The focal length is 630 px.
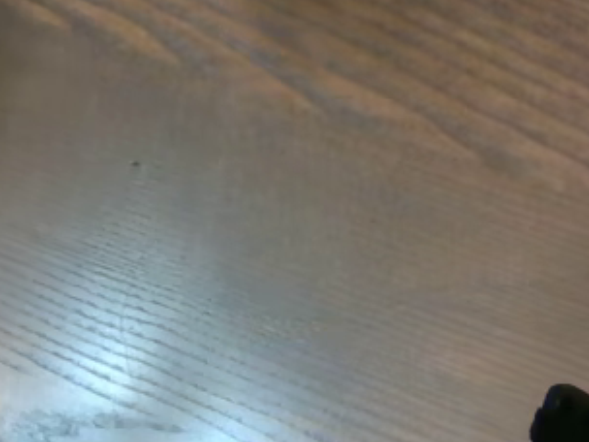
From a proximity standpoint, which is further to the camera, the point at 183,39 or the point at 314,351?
the point at 314,351

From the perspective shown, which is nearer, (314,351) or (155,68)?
(155,68)

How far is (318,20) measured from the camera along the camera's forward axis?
1.040ft

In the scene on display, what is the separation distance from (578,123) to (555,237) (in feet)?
0.194

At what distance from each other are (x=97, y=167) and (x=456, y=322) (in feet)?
0.666

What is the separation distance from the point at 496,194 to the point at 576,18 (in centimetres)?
9.6

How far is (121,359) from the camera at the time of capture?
12.95 inches

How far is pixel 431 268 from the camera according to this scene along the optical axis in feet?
1.102

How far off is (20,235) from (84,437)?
0.375 feet

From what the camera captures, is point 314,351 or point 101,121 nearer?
point 101,121

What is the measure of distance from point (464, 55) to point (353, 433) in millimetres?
204

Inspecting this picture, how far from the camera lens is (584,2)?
326 mm

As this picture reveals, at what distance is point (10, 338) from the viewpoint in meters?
0.323

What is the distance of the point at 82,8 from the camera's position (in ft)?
1.007

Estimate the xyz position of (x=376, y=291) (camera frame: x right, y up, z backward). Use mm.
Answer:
(41, -37, -335)

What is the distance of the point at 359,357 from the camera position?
33.9 centimetres

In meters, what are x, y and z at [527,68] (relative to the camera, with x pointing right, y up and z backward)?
(0.116, 0.077, -0.328)

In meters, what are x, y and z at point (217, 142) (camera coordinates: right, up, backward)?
(-0.040, 0.040, -0.320)

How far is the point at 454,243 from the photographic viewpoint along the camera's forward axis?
0.335 m

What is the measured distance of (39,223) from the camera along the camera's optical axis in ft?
1.041

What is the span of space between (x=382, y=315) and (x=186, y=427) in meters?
0.120
